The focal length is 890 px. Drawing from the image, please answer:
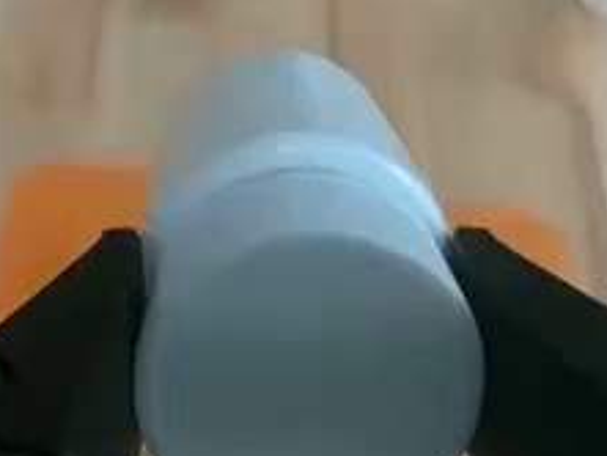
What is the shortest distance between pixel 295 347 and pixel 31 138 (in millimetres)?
269

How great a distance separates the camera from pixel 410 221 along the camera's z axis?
0.09 m

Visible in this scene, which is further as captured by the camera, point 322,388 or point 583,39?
point 583,39

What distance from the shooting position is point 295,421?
91 millimetres

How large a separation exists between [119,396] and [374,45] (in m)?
0.32

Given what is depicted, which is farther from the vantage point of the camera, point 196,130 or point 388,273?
point 196,130

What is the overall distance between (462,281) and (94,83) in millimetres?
276

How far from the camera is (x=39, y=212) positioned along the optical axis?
0.843 ft

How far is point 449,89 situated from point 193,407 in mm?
322

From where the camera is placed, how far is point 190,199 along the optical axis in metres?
0.10

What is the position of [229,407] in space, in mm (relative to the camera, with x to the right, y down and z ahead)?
(-7, 17, 89)

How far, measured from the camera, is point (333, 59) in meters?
0.38

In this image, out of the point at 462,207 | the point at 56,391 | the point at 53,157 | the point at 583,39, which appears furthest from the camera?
the point at 583,39

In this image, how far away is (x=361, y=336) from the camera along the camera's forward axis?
0.09 meters

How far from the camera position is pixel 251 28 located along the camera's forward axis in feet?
1.23

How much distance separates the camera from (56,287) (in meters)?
0.09

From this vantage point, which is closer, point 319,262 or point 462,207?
point 319,262

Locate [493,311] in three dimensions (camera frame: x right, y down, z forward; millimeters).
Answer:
(18, 8, 91)

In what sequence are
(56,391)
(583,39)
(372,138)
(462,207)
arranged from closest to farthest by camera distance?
(56,391) → (372,138) → (462,207) → (583,39)

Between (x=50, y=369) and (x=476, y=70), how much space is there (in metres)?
0.35

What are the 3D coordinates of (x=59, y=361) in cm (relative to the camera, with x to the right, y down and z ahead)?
(-2.0, 1.1, 7.2)

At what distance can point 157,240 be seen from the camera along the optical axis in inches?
3.80

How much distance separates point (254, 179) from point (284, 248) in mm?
14
